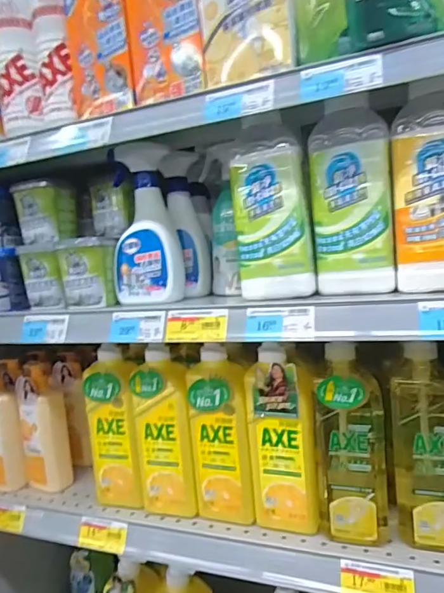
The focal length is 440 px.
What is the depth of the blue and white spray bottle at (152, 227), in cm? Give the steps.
Edge pixels: (148, 142), (150, 304)
Actual size ≈ 22.8 cm
Size in pixels = sqrt((150 - 148)^2 + (304 - 142)^2) = 162 px
Depth = focal length * actual size / size in pixels = 440 * 22.8 / 162 = 61.9 cm
